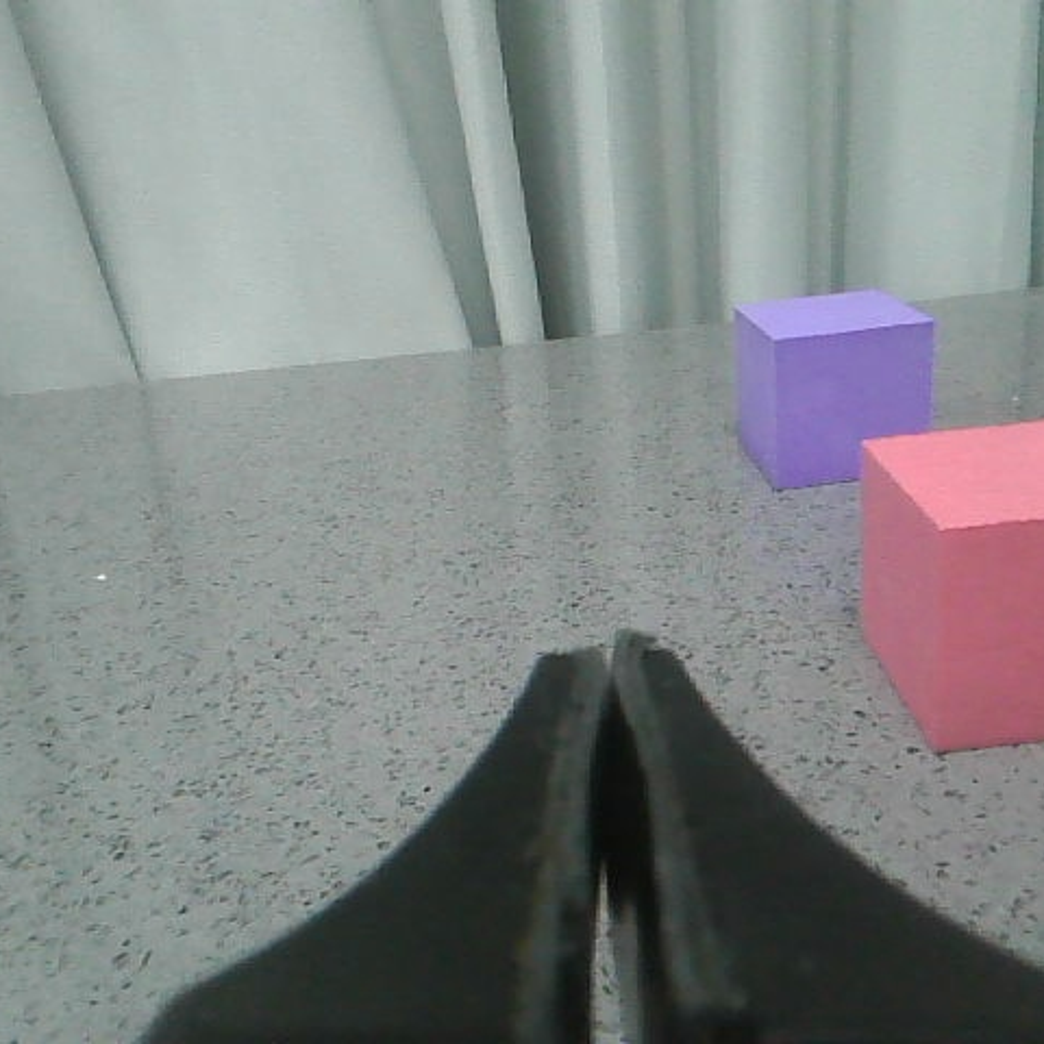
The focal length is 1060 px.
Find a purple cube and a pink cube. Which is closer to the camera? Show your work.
Purple cube: at (836, 364), depth ≈ 39.0 cm
Pink cube: at (1034, 553), depth ≈ 23.5 cm
Comparison: 23.5 < 39.0
Closer: pink cube
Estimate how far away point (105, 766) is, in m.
0.277
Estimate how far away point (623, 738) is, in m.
0.099
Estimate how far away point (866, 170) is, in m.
0.660
